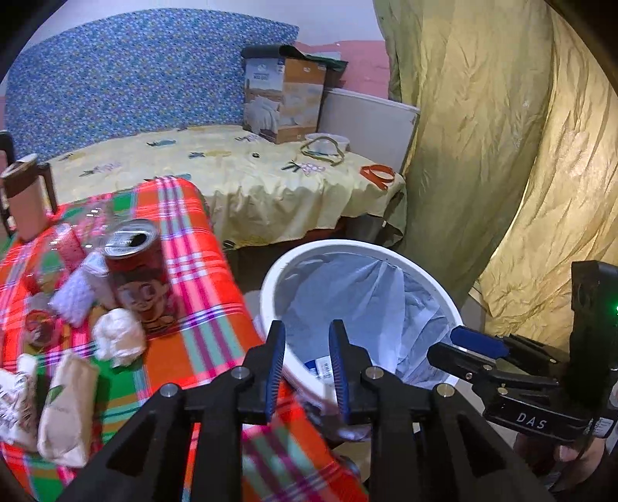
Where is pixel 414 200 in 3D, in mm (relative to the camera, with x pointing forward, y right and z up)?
(961, 487, 292)

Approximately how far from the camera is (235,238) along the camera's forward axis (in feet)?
2.141

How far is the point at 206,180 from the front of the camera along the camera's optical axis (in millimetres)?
586

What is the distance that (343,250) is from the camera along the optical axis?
0.327 meters

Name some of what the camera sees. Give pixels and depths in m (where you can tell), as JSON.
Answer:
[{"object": "white foam net", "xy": [77, 294]}, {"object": "brown paper packet", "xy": [68, 406]}, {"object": "red drink can", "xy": [139, 270], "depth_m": 0.130}, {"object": "pink lidded cup", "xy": [25, 197]}, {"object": "cardboard box", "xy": [284, 100], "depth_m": 0.985}, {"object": "yellow-green curtain", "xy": [502, 155]}]

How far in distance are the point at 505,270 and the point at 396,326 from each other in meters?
0.768

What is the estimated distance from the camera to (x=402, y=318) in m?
0.333

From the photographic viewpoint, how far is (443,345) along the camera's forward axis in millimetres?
139

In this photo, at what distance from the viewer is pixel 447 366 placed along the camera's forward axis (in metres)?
0.131

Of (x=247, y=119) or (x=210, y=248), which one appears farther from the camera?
(x=247, y=119)

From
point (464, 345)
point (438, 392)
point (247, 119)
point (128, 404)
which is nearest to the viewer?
point (438, 392)

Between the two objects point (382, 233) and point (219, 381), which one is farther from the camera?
point (382, 233)

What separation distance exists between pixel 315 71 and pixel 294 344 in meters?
1.301

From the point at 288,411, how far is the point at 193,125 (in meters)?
1.516

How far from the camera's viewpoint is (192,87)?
956 millimetres

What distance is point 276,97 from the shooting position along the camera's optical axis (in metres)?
0.979

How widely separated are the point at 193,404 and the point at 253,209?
0.607 metres

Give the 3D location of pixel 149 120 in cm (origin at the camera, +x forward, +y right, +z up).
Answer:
(93.3, -87.8, 81.7)
